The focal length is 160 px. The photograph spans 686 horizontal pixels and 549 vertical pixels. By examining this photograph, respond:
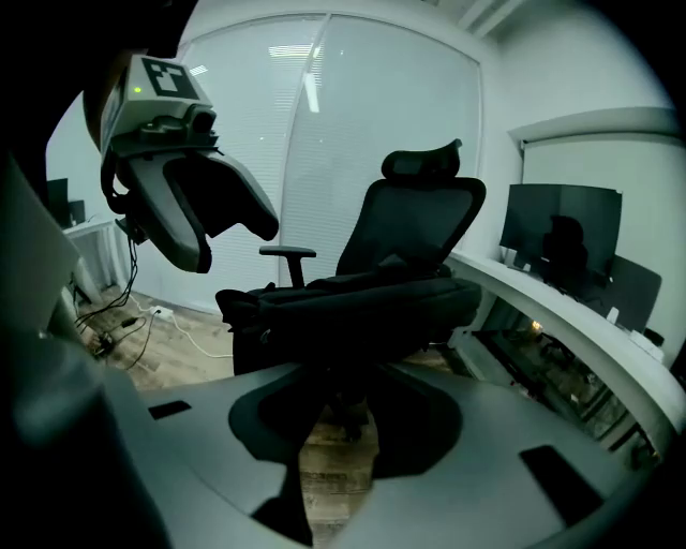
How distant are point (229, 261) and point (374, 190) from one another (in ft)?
3.362

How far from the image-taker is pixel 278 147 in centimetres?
75.9

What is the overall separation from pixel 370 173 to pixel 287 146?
0.505m

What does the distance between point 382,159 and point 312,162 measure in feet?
1.323

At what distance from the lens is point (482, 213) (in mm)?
917

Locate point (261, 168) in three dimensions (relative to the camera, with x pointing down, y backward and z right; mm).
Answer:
(-634, -797, -489)

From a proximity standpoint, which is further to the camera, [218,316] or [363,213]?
[218,316]

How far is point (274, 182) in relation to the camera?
2.734ft

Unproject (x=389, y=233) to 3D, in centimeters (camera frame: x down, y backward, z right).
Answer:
(-16.4, -59.5, 17.3)

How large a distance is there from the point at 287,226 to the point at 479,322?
5.942 feet

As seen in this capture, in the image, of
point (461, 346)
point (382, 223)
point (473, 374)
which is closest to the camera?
point (382, 223)

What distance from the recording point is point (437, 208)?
0.461m

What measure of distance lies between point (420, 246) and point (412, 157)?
1.382ft

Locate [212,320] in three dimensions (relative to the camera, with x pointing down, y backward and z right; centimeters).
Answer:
(37.9, -115.9, -113.5)

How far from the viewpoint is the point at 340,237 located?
38.23 inches

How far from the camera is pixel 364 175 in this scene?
84.8 cm

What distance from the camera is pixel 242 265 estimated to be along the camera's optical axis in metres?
1.007

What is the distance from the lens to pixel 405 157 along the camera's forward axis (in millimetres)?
589

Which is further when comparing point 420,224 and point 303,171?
point 303,171

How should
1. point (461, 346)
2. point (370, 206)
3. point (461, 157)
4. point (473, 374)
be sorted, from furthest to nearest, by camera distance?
point (461, 346) > point (473, 374) > point (461, 157) > point (370, 206)

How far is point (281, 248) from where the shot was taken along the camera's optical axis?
2.399 ft

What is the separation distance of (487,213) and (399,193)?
0.883 meters

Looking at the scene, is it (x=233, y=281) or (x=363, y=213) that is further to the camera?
(x=233, y=281)
